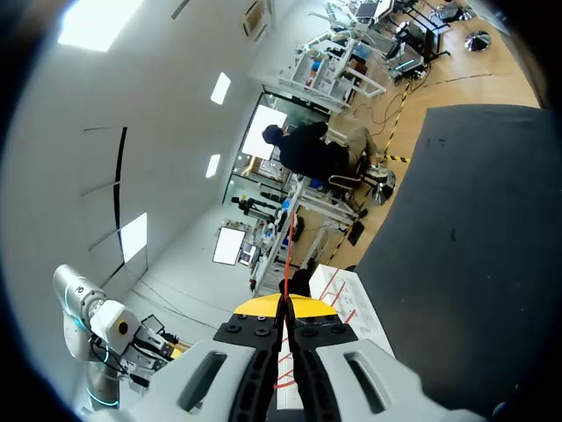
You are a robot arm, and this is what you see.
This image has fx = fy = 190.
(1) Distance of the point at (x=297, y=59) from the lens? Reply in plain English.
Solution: The point at (x=297, y=59) appears at a camera distance of 125.7in.
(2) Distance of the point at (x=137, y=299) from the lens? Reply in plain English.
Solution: The point at (x=137, y=299) appears at a camera distance of 76.8in.
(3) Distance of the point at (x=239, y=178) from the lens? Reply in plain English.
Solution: The point at (x=239, y=178) appears at a camera distance of 210.5in.
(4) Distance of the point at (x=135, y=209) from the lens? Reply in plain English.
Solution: The point at (x=135, y=209) appears at a camera distance of 76.0in.
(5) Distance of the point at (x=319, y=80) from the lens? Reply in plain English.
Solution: The point at (x=319, y=80) appears at a camera distance of 134.1in.
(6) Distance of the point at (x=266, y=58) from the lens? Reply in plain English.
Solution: The point at (x=266, y=58) appears at a camera distance of 129.5in.
